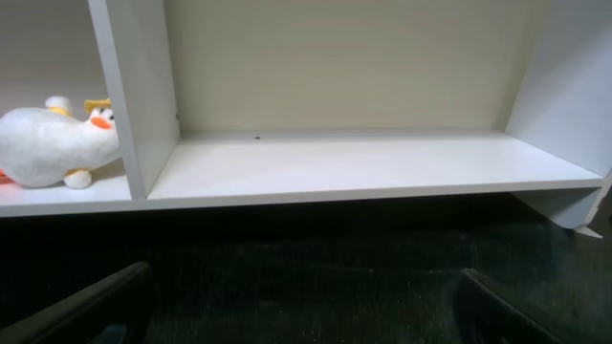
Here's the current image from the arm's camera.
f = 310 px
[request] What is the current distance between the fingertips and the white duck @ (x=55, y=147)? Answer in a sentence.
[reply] The straight-line distance between the gripper tips and the white duck @ (x=55, y=147) is 29.7 cm.
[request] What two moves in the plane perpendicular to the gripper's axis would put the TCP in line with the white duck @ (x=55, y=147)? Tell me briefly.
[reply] Go 23.0 cm to the left and 3.8 cm down.
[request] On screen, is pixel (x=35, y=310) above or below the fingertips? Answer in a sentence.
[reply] In the picture, pixel (x=35, y=310) is below the fingertips.
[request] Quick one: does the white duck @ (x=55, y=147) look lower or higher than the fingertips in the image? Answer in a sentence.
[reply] The white duck @ (x=55, y=147) is higher in the image.
